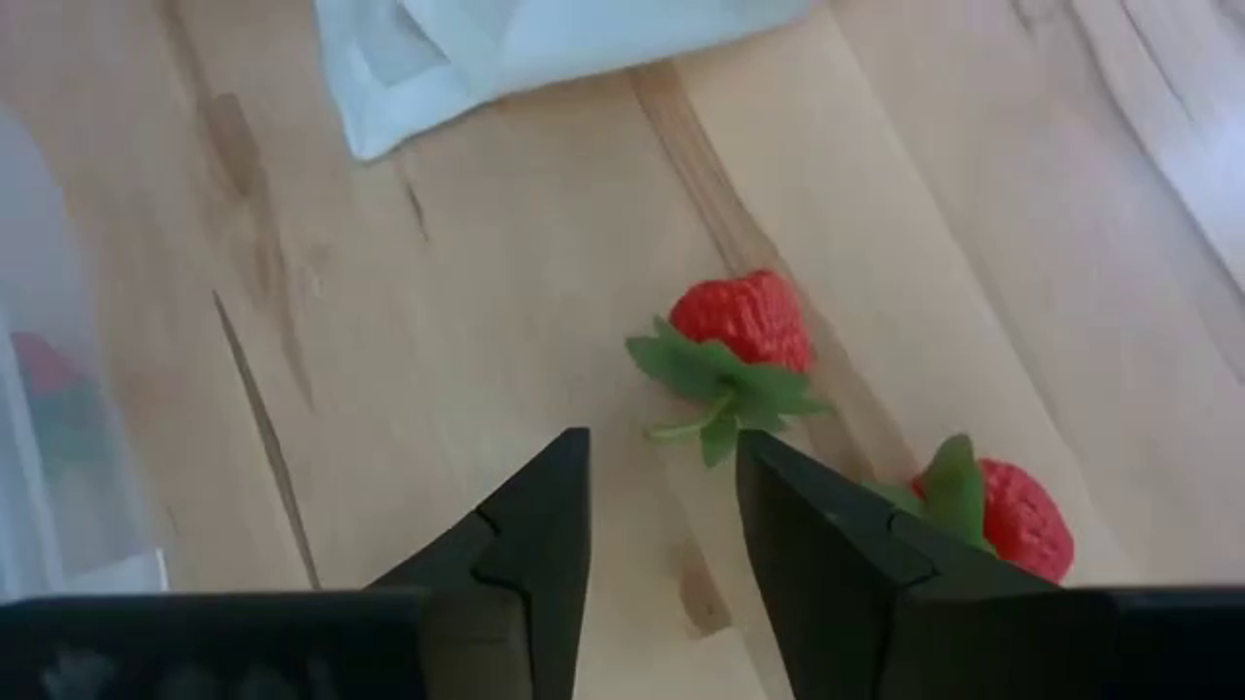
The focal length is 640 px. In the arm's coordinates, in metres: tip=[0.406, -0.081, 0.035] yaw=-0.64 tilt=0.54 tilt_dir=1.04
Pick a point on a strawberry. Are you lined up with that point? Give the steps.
Strawberry: pixel (738, 327)
Going straight down, the gripper lands at: (676, 458)
Offset right in the image ≈ 0.012 m
Offset up in the image ≈ 0.025 m
Image right, in the arm's axes = (cos(yaw), sin(yaw)) = (cos(-0.64), sin(-0.64)) = (0.802, -0.597)
Image up, in the arm's axes = (-sin(yaw), cos(yaw)) = (0.597, 0.802)
Move = offset right * image right + offset up * image up = 0.012 * (0.802, -0.597) + 0.025 * (0.597, 0.802) = (0.025, 0.013) m
New position = tip + move = (0.406, -0.081) + (0.025, 0.013) = (0.431, -0.068) m
Distance to move = sqrt(0.025^2 + 0.013^2) = 0.028 m
Lined up (within 0.02 m)? 0.028 >= 0.02, so no
